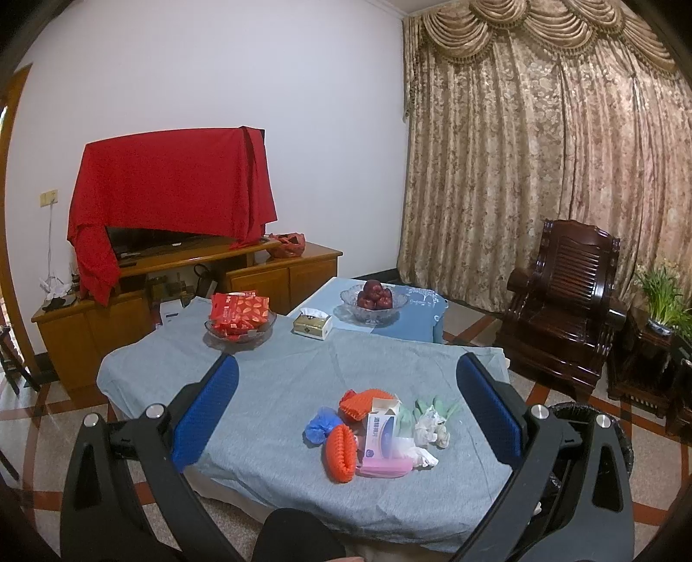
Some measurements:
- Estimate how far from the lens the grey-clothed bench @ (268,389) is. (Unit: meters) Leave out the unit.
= 0.64
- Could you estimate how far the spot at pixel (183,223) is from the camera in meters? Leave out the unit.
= 1.23
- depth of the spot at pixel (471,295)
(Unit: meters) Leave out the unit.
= 2.46
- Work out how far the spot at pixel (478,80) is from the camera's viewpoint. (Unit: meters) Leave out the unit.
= 1.83
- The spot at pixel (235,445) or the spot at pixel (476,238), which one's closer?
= spot at pixel (235,445)
